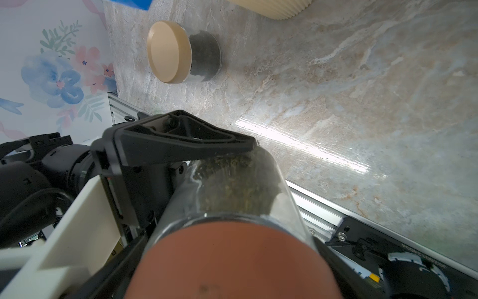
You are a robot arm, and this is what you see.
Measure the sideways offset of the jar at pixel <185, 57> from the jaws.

0.068 meters left

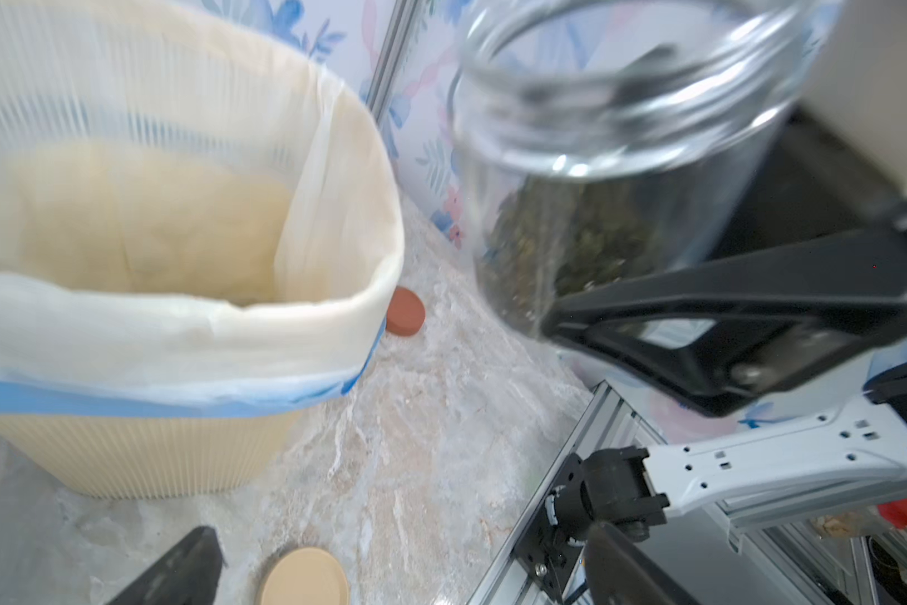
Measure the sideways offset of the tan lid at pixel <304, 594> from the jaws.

0.091 meters left

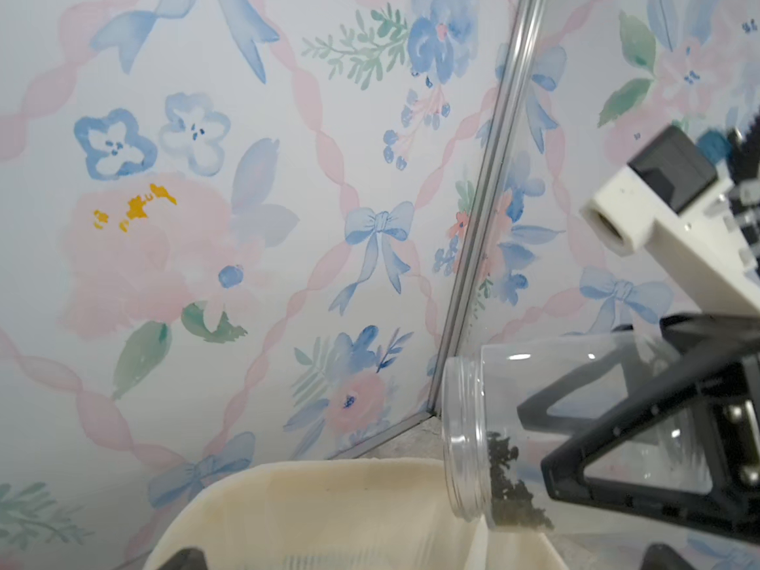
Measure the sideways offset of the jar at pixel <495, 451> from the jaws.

0.031 meters right

